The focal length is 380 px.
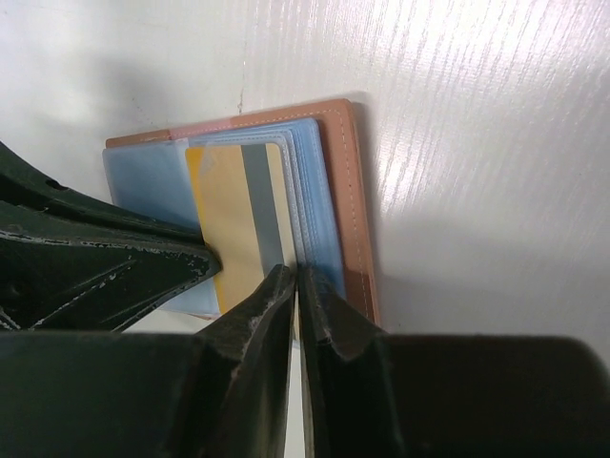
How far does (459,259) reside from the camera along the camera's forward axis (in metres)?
0.123

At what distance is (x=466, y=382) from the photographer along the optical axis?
3.1 cm

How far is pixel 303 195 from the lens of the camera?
0.449 feet

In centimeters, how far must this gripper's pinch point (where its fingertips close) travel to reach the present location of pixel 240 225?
3.2

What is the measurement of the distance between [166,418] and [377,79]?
11.7 cm

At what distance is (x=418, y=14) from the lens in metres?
0.110

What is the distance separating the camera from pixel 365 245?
0.134m

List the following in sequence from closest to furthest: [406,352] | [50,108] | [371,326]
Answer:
1. [406,352]
2. [371,326]
3. [50,108]

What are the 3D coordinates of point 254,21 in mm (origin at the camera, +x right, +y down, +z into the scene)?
(-19, -78, 142)

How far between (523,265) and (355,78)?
8.0cm

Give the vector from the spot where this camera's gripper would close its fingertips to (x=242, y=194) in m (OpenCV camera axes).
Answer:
(-0.022, -0.032, 0.003)

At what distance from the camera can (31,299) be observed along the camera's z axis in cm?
14.8

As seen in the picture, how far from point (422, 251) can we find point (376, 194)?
0.083ft

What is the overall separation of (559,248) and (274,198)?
93mm

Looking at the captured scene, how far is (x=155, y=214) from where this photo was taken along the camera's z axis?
0.642ft

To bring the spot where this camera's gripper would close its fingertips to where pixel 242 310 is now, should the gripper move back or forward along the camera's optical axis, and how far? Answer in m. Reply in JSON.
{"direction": "back", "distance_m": 0.056}

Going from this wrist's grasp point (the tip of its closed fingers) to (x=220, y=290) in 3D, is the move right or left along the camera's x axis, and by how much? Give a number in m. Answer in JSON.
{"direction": "left", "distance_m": 0.037}

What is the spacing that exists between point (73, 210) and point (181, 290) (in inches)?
2.28

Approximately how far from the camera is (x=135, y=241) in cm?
15.7

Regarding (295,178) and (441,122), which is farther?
(295,178)

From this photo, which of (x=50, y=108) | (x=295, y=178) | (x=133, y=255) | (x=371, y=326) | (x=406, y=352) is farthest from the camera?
(x=50, y=108)

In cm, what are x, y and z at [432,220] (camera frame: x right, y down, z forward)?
(4.3, -0.2, 12.4)

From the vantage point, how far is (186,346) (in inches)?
1.29

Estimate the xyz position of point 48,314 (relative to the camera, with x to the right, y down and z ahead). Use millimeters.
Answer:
(-105, 36, 152)

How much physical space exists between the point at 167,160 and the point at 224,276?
0.062m

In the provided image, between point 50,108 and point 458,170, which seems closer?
point 458,170

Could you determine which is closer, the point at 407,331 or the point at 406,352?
the point at 406,352
